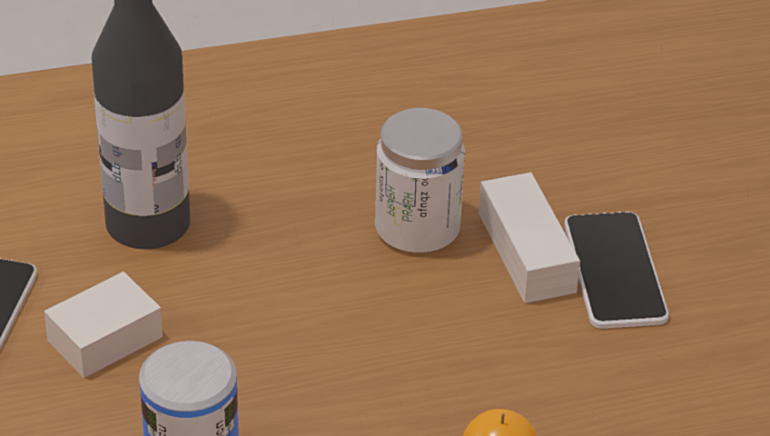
Operator: How far from the camera would you say the spot at pixel (605, 308) is?
Robot: about 184 centimetres
Operator: I'm wondering how far the jar located at (419, 180) is from the spot at pixel (221, 435).
Robot: about 32 centimetres
Operator: Give the depth of the jar located at (419, 180) relative to the camera.
Robot: about 184 centimetres
Operator: Give the depth of the phone located at (616, 270) relative to the camera.
Robot: about 188 centimetres
Operator: From the camera, how far is the spot at pixel (271, 165)?
Robot: about 199 centimetres
